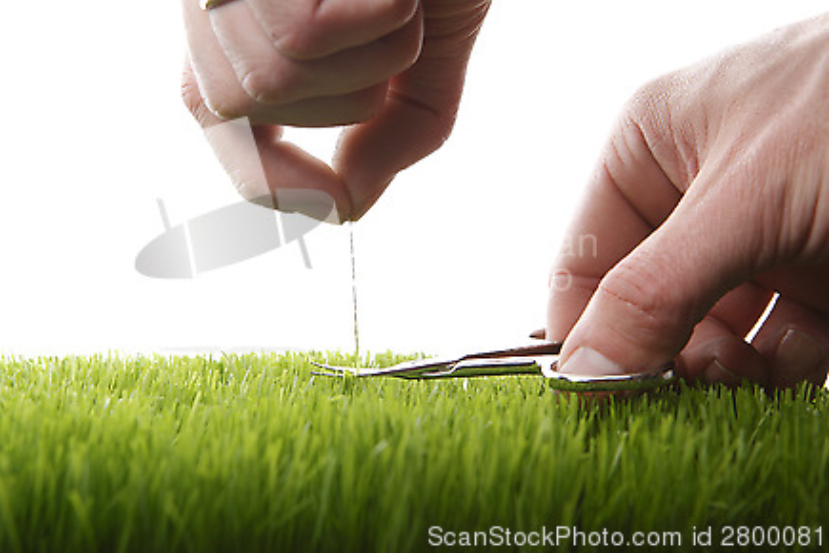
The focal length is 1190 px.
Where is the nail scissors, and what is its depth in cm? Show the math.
Location: (509, 365)
Endpoints: (311, 361), (673, 376)
Span in the image = √((673 - 311)² + (376 - 361)²) = 362 px
True span ≈ 9.0 cm
Distance from the camera = focal length · true span / span in the image = 1190 · 9.0 / 362 = 29.6 cm
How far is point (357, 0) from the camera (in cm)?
23.5
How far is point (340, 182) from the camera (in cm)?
32.1
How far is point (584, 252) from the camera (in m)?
0.347
